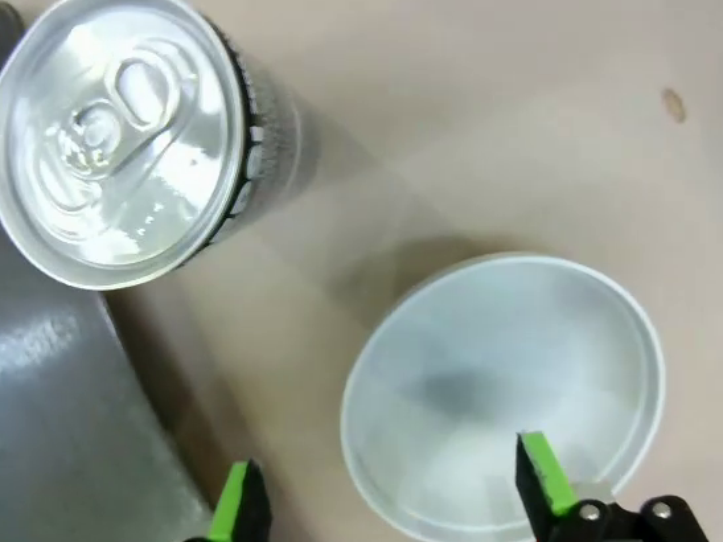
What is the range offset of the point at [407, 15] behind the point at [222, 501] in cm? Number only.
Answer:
5
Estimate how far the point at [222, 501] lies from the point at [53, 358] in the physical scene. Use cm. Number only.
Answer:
11
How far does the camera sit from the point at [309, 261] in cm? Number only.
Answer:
18
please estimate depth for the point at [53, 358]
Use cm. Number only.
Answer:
17
